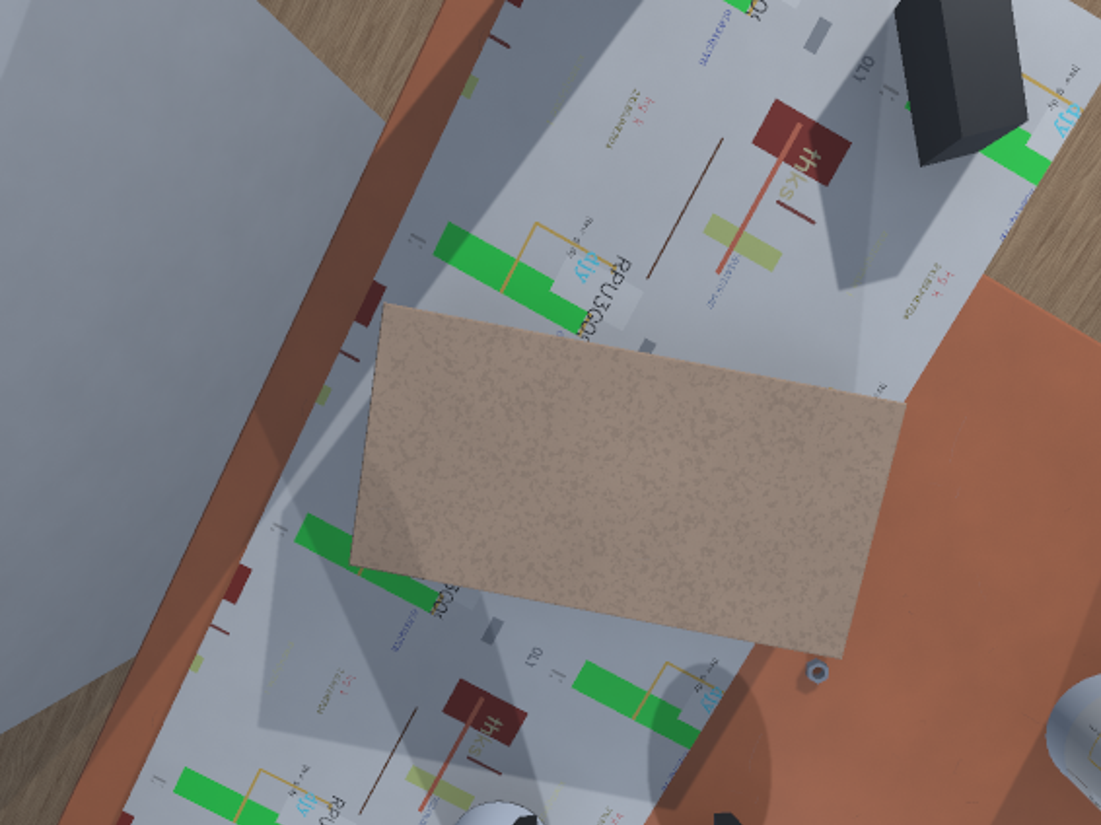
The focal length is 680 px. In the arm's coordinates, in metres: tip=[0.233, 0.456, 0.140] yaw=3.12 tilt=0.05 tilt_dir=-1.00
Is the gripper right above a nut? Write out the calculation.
Nut: pixel (819, 676)
Going straight down, the gripper lands at: (632, 603)
Offset right in the picture ≈ 0.091 m
Offset up in the picture ≈ -0.037 m
Picture right, in the arm's axes = (cos(yaw), sin(yaw)) = (cos(3.12), sin(3.12)) = (-1.000, 0.022)
Picture up, in the arm's axes = (-sin(yaw), cos(yaw)) = (-0.022, -1.000)
Move = offset right × picture right + offset up × picture up = 0.091 × (-1.000, 0.022) + (-0.037) × (-0.022, -1.000) = (-0.090, 0.039) m
Target = tip + move = (0.233, 0.456) + (-0.090, 0.039) = (0.143, 0.495) m
Length of the move = √((-0.090)² + 0.039²) = 0.098 m
Lined up (within 0.02 m)? 0.098 ≥ 0.02, so no
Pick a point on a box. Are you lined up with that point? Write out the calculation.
Box: pixel (619, 481)
Going straight down, the gripper lands at: (632, 603)
Offset right in the picture ≈ -0.004 m
Offset up in the picture ≈ 0.072 m
Picture right, in the arm's axes = (cos(yaw), sin(yaw)) = (cos(3.12), sin(3.12)) = (-1.000, 0.022)
Picture up, in the arm's axes = (-sin(yaw), cos(yaw)) = (-0.022, -1.000)
Move = offset right × picture right + offset up × picture up = -0.004 × (-1.000, 0.022) + 0.072 × (-0.022, -1.000) = (0.002, -0.072) m
Target = tip + move = (0.233, 0.456) + (0.002, -0.072) = (0.235, 0.384) m
Length of the move = √(0.002² + (-0.072)²) = 0.072 m
Lined up (within 0.02 m)? 0.072 ≥ 0.02, so no
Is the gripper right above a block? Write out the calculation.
Block: pixel (959, 74)
Going straight down, the gripper lands at: (632, 603)
Offset right in the picture ≈ 0.126 m
Offset up in the picture ≈ 0.221 m
Picture right, in the arm's axes = (cos(yaw), sin(yaw)) = (cos(3.12), sin(3.12)) = (-1.000, 0.022)
Picture up, in the arm's axes = (-sin(yaw), cos(yaw)) = (-0.022, -1.000)
Move = offset right × picture right + offset up × picture up = 0.126 × (-1.000, 0.022) + 0.221 × (-0.022, -1.000) = (-0.131, -0.218) m
Target = tip + move = (0.233, 0.456) + (-0.131, -0.218) = (0.102, 0.238) m
Length of the move = √((-0.131)² + (-0.218)²) = 0.254 m
Lined up (within 0.02 m)? 0.254 ≥ 0.02, so no
